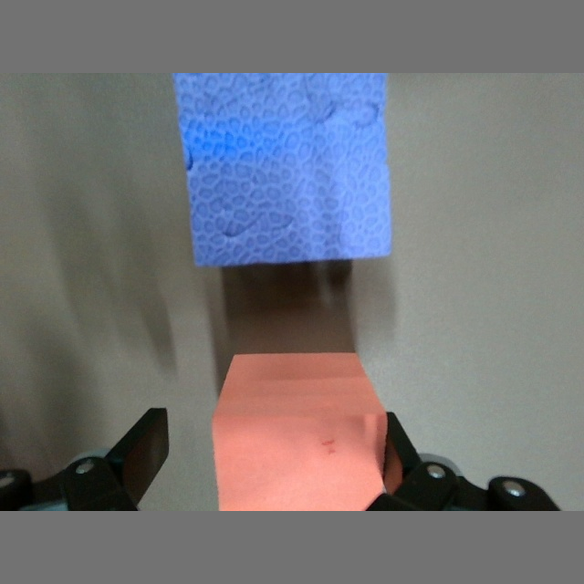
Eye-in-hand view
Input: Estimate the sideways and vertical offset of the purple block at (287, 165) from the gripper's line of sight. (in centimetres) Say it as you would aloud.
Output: One centimetre right; eleven centimetres up.
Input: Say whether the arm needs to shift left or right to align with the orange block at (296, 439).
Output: Right.
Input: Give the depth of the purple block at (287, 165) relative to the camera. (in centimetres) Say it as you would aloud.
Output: Ten centimetres.
